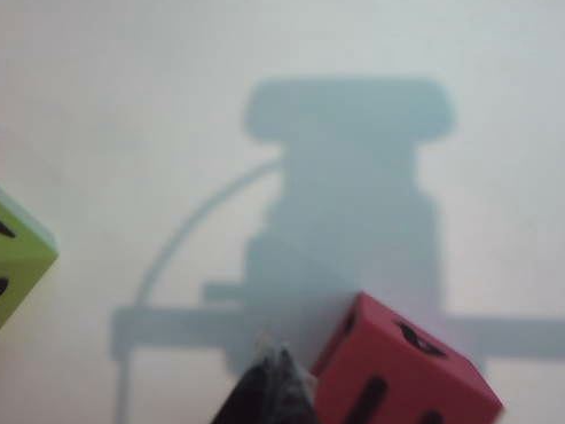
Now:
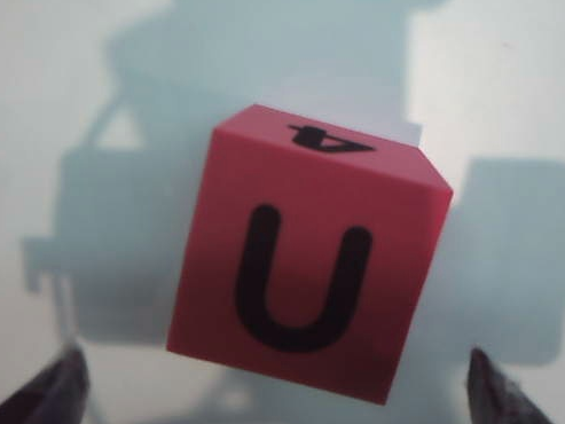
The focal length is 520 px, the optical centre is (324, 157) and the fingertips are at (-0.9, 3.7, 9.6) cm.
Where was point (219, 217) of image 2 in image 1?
[345, 376]
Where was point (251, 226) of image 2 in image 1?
[365, 389]
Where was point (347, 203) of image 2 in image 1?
[433, 393]
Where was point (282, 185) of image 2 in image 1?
[394, 367]
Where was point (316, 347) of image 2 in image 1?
out of view
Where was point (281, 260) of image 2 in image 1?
[379, 419]
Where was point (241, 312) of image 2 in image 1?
out of view
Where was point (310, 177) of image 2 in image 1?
[413, 367]
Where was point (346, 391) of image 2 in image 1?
out of view
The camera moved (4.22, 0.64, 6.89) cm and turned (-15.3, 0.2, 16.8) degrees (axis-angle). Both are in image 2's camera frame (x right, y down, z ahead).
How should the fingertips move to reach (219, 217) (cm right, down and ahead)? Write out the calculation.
Match in image 1: (345, 376)
Lens distortion: small
With the camera's turn undone = (345, 376) rotated by (15.3, -0.2, -16.8) degrees = (381, 214)
Disparity in x = 381 - 219 = 162 px
Pixels from centre = 381 - 324 = 57 px
Depth = (focal length * move right - pixels from centre * move ahead) / disparity = (520 * 4.22 - 57 * 6.89) / 162 = (2194.4 - 392.73) / 162 = 1801.67 / 162 = 11.1 cm
Right of the camera = (x - centre x) * depth / focal length = (219 - 324) * 11.1 / 520 = -2.2 cm
Down from the camera = (y - centre y) * depth / focal length = (217 - 157) * 11.1 / 520 = 1.3 cm
From the fingertips = (right, down, depth) - fingertips = (-2.2, 1.3, 11.1) - (-0.9, 3.7, 9.6) = (-1.3, -2.4, 1.5) cm
Would closing now pinch that exact spot? no
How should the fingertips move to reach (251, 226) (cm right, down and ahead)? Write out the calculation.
Match in image 1: (365, 389)
Lens distortion: small
With the camera's turn undone = (365, 389) rotated by (15.3, -0.2, -16.8) degrees = (401, 219)
Disparity in x = 401 - 251 = 150 px
Pixels from centre = 401 - 324 = 77 px
Depth = (focal length * move right - pixels from centre * move ahead) / disparity = (520 * 4.22 - 77 * 6.89) / 150 = (2194.4 - 530.53) / 150 = 1663.87 / 150 = 11.1 cm
Right of the camera = (x - centre x) * depth / focal length = (251 - 324) * 11.1 / 520 = -1.6 cm
Down from the camera = (y - centre y) * depth / focal length = (226 - 157) * 11.1 / 520 = 1.5 cm
From the fingertips = (right, down, depth) - fingertips = (-1.6, 1.5, 11.1) - (-0.9, 3.7, 9.6) = (-0.7, -2.2, 1.5) cm
Would closing now pinch that exact spot? no
